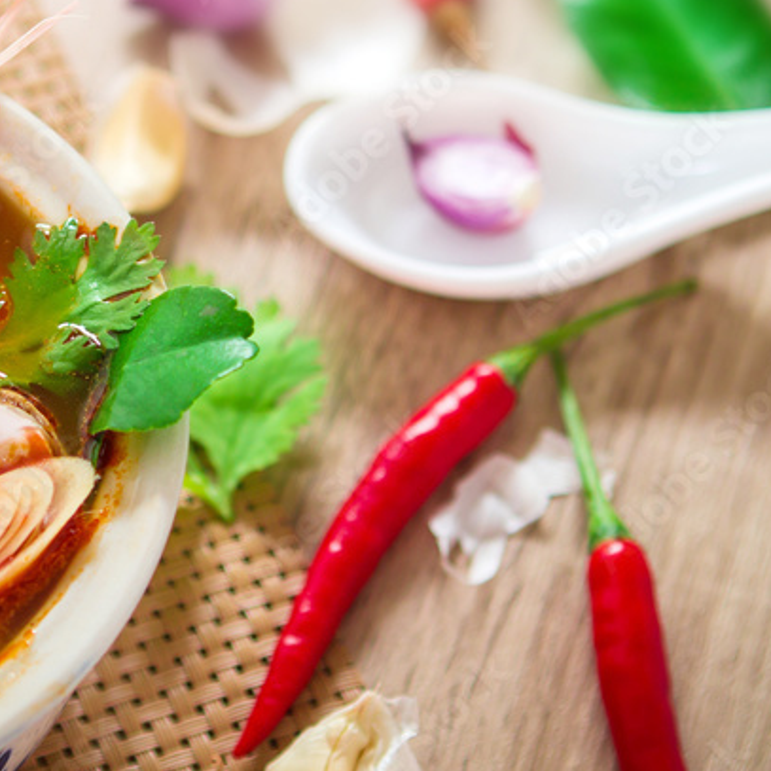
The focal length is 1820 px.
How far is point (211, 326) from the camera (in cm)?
23.0
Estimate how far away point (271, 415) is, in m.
0.285
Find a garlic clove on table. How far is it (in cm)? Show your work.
Location: (143, 143)
Edge pixels: (137, 215), (148, 67)
Span in the image = sqrt((148 - 137)^2 + (215 - 67)^2) = 148 px
True span ≈ 2.5 cm
Depth = focal length * true span / span in the image = 1820 * 2.5 / 148 = 30.7 cm
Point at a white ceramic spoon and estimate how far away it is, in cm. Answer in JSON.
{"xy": [637, 165], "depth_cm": 30.8}
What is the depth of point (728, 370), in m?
0.306
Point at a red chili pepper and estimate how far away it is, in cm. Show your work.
Location: (400, 502)
Edge pixels: (233, 753), (688, 279)
Span in the image = sqrt((688 - 233)^2 + (753 - 279)^2) = 657 px
True span ≈ 10.2 cm
Depth = focal length * true span / span in the image = 1820 * 10.2 / 657 = 28.3 cm
